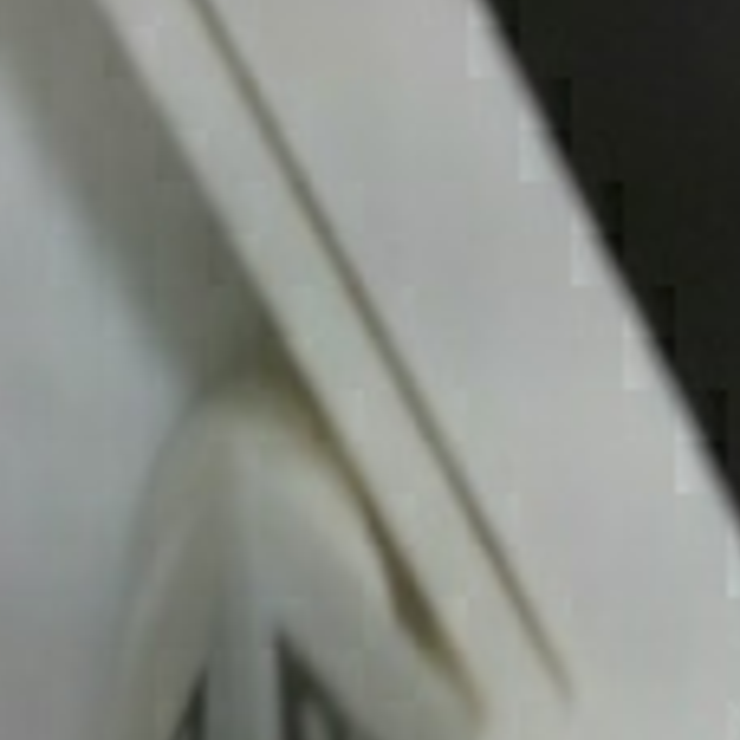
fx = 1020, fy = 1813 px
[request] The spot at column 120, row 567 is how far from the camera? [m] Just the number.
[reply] 0.140
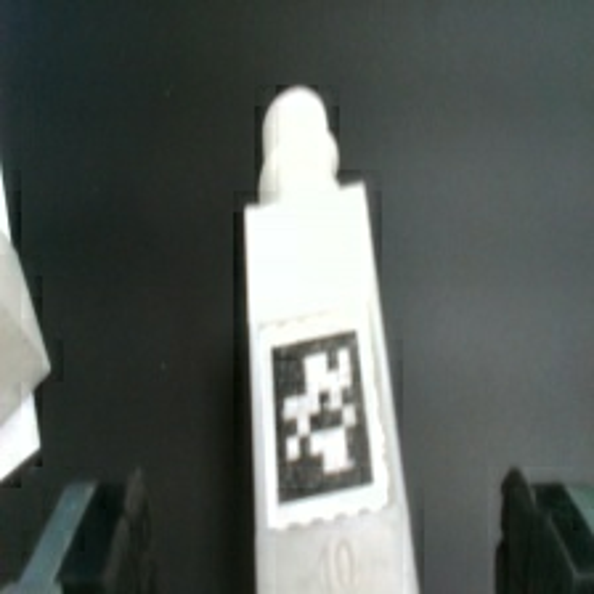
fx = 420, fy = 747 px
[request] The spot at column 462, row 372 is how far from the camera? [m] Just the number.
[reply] 0.123
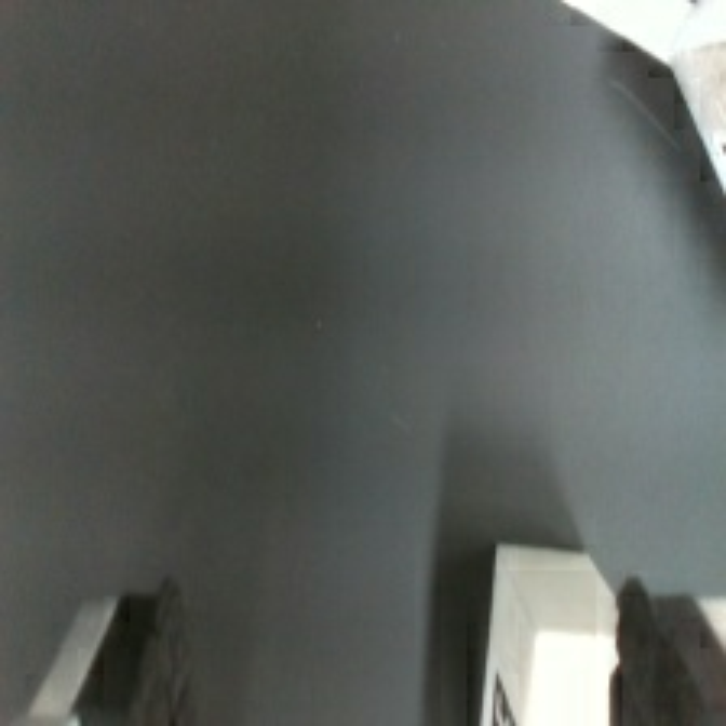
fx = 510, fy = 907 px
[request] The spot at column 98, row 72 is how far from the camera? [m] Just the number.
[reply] 0.134
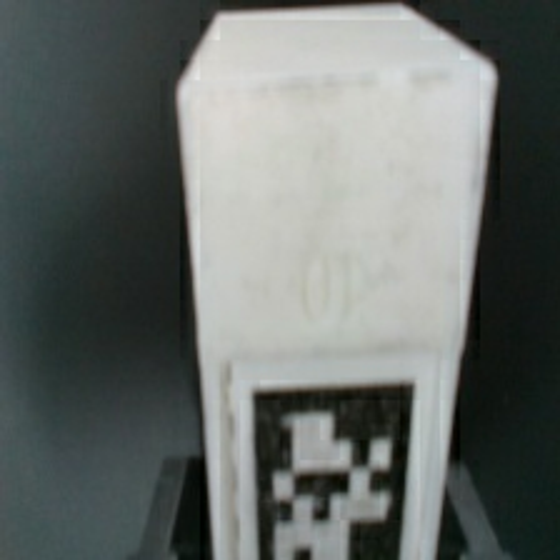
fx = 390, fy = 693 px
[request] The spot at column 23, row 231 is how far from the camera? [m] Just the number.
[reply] 0.087
